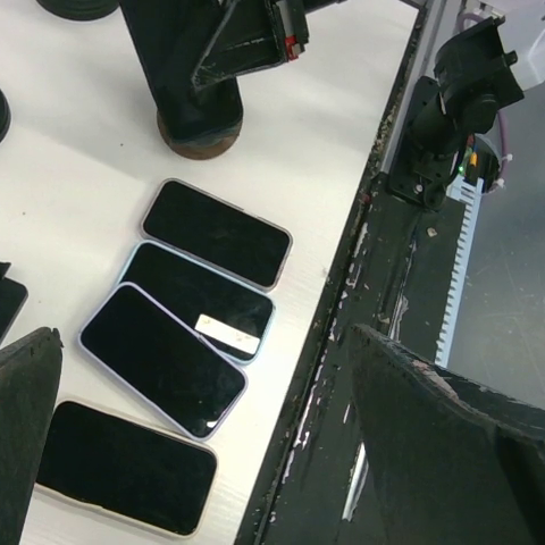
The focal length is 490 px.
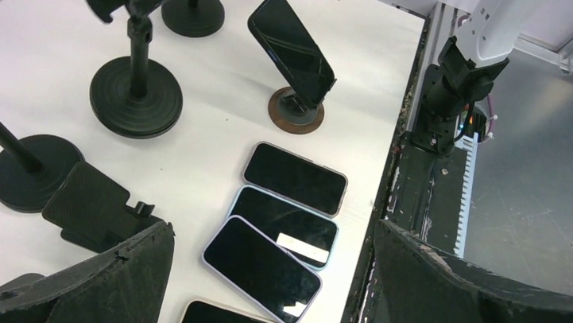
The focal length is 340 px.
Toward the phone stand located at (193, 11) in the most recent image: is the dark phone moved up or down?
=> up
